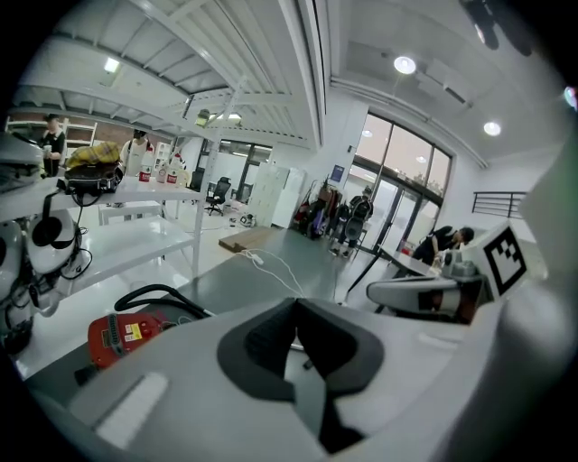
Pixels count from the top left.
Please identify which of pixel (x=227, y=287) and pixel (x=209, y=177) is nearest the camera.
pixel (x=209, y=177)

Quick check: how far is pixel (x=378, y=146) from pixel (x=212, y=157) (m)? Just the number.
5.05

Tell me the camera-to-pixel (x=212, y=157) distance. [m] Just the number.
0.83

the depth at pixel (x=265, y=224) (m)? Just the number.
4.10

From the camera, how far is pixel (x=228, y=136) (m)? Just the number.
4.65

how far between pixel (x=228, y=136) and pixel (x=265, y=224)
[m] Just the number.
4.16

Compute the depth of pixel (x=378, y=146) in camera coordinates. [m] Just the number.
3.67

